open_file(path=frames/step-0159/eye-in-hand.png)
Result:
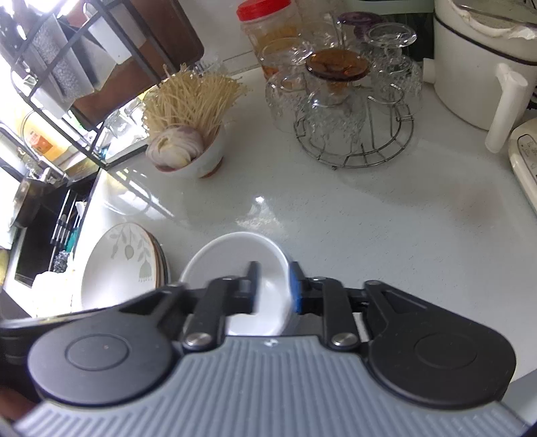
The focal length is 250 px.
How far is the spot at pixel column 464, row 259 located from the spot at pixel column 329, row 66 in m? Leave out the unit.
0.231

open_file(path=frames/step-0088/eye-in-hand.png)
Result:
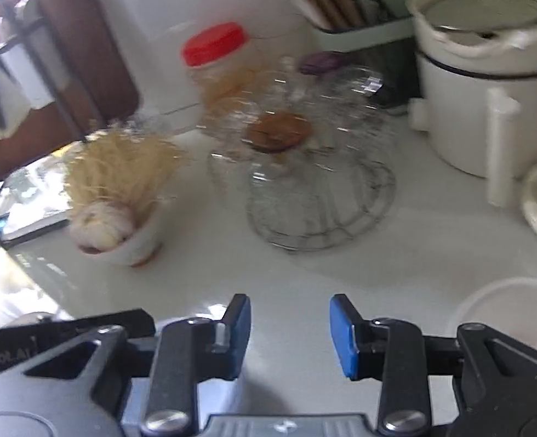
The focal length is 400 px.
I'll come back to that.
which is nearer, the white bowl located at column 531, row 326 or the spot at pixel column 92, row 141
white bowl located at column 531, row 326

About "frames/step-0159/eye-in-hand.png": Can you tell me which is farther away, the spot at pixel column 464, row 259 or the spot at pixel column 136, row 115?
spot at pixel column 136, row 115

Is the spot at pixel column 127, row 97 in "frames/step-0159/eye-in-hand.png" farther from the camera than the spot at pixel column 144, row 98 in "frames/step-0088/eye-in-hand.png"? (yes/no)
no

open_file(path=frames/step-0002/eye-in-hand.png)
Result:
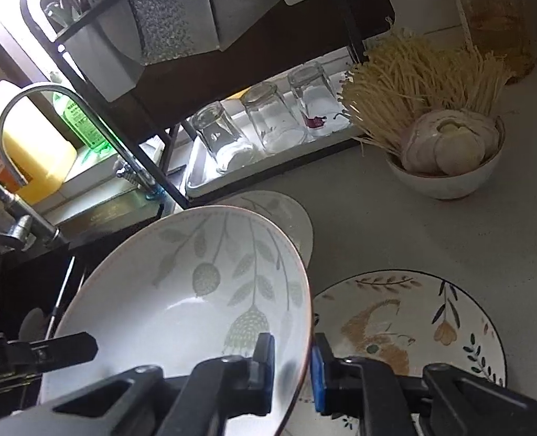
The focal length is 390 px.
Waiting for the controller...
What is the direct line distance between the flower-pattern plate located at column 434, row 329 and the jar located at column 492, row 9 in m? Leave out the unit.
0.376

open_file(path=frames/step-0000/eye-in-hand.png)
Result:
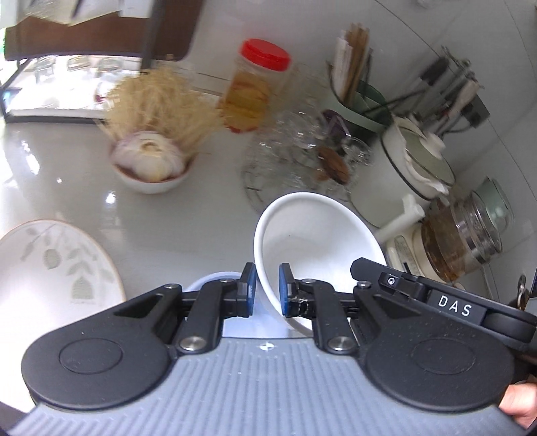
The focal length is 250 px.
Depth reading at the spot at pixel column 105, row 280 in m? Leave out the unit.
0.204

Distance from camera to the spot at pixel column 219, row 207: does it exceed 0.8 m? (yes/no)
no

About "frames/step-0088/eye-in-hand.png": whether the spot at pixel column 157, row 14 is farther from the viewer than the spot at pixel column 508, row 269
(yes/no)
yes

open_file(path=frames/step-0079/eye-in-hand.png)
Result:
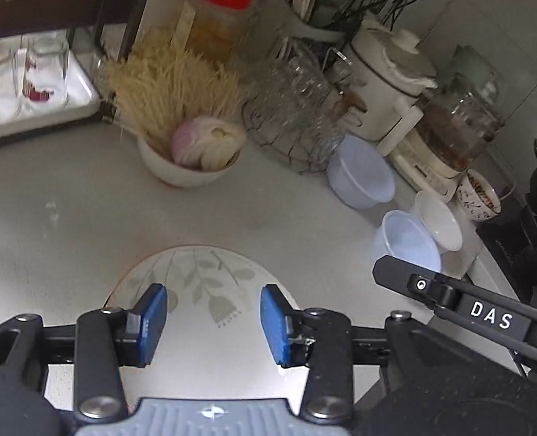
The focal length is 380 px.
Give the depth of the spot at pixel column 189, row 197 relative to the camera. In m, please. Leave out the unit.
0.438

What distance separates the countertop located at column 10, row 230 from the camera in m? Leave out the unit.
0.305

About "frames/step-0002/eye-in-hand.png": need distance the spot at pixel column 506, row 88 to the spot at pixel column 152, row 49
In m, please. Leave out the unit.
0.422

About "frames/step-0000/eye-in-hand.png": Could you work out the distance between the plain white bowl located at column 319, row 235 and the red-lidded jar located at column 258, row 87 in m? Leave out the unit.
0.311

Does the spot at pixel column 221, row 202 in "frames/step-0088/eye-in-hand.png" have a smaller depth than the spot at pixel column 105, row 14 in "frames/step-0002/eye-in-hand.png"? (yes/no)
no

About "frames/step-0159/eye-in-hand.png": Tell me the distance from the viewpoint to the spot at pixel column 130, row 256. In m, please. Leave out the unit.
0.314

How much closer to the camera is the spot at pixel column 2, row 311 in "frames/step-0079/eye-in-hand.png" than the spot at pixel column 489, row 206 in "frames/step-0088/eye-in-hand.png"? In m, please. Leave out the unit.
0.107

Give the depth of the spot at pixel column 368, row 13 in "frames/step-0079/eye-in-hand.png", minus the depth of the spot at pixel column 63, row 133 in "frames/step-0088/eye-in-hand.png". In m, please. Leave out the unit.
0.143

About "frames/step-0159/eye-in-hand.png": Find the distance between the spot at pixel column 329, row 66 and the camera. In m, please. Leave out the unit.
0.192

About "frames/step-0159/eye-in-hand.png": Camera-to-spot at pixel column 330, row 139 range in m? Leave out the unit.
0.307

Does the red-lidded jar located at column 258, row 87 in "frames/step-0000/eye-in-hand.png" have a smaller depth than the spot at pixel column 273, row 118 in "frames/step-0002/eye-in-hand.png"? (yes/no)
yes

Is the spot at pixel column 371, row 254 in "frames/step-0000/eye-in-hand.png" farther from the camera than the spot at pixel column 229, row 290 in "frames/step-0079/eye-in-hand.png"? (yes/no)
no

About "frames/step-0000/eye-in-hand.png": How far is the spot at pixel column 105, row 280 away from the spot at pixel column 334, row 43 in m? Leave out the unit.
0.537

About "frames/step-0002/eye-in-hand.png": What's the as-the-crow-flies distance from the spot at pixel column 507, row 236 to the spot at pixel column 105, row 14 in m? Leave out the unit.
0.434

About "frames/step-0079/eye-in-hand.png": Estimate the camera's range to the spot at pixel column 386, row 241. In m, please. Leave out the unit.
0.494

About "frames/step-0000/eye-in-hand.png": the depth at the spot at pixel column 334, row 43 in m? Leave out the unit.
0.407

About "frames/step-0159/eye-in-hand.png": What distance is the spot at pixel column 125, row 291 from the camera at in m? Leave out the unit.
0.298

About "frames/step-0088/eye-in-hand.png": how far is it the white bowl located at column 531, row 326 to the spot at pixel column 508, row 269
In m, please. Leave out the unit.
0.068

